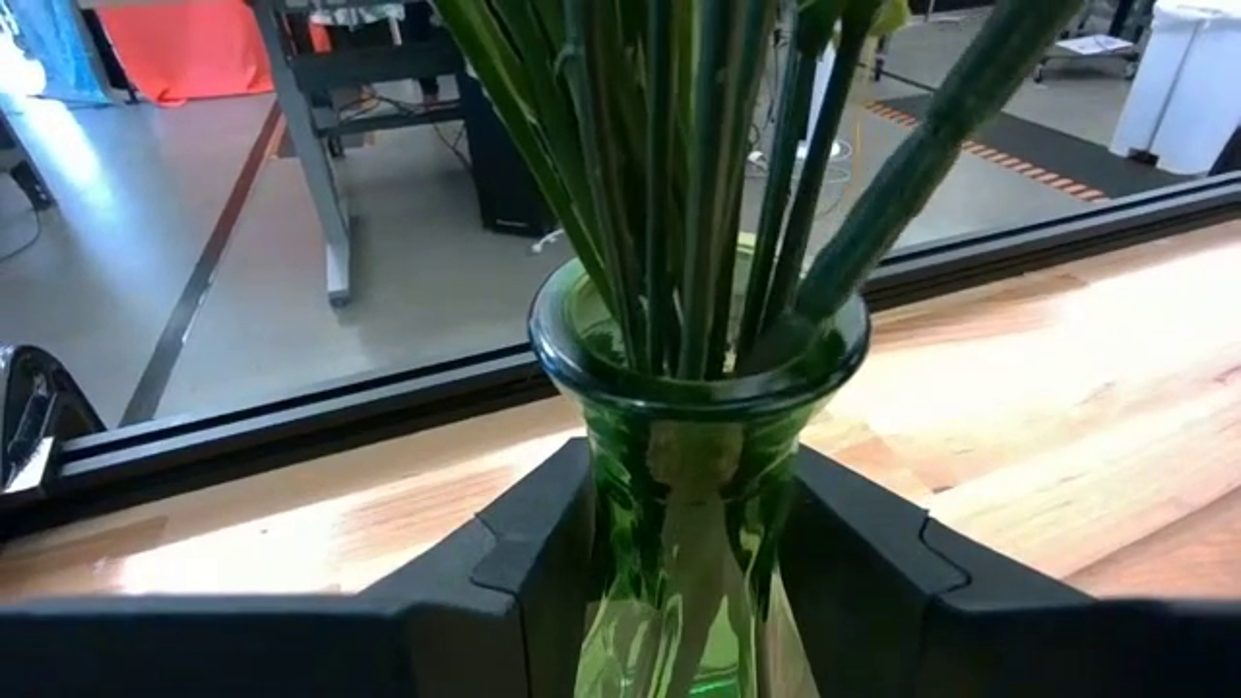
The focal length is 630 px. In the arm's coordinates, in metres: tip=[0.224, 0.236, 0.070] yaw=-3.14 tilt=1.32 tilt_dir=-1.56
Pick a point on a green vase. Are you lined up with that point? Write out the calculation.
Green vase: pixel (683, 456)
Going straight down, the gripper lands: below the image
Error right in the image ~ -0.002 m
Error up in the image ~ -0.026 m, ignoring height (the point only appears above the landing spot because of the viewpoint)
Image right, in the arm's axes = (cos(yaw), sin(yaw)) = (cos(-3.14), sin(-3.14)) = (-1.000, -0.002)
Image up, in the arm's axes = (-sin(yaw), cos(yaw)) = (0.002, -1.000)
Move = error right * image right + error up * image up = -0.002 * (-1.000, -0.002) + (-0.026) * (0.002, -1.000) = (0.002, 0.026) m
Target = tip + move = (0.224, 0.236) + (0.002, 0.026) = (0.226, 0.262) m
Length of the move = sqrt(0.002**2 + 0.026**2) = 0.026 m
Lined up (within 0.02 m)? 0.026 >= 0.02, so no
